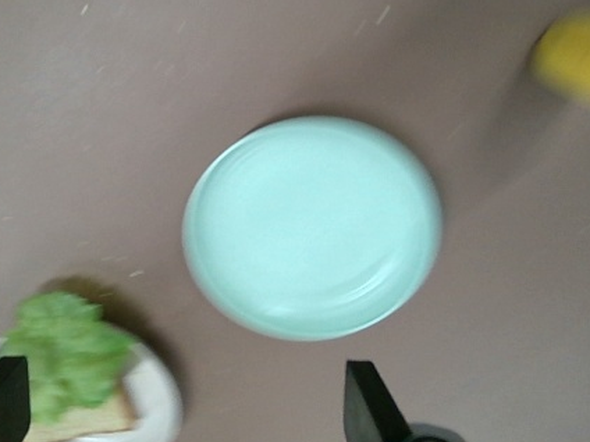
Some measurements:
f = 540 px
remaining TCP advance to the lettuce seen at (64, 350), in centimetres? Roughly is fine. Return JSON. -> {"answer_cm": 32}
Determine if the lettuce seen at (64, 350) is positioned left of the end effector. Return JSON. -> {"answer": true}
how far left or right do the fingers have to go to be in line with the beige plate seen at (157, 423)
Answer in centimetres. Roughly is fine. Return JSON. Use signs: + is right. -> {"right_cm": -6}
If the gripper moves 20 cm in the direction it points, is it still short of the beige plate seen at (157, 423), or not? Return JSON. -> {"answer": true}
